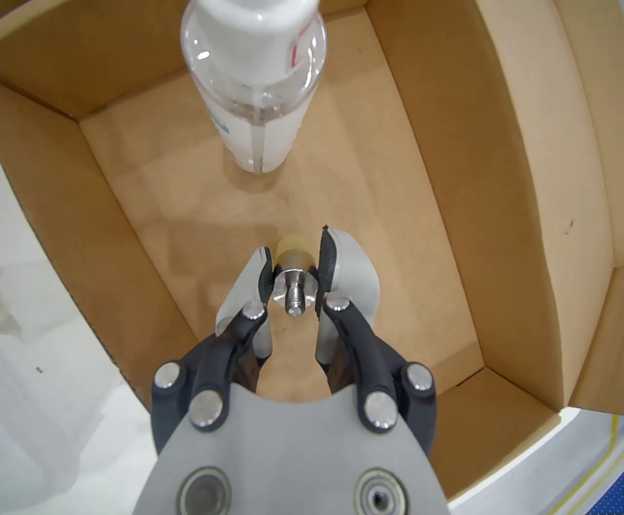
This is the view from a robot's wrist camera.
the yellowish cap at 292,282 distance from the white cap at 253,82 (cm) ... 7.6
sensor-to-box wall at 512,170 distance (cm) ... 11.8
depth order the white cap at 253,82 vs the yellowish cap at 292,282 - farther ... yellowish cap
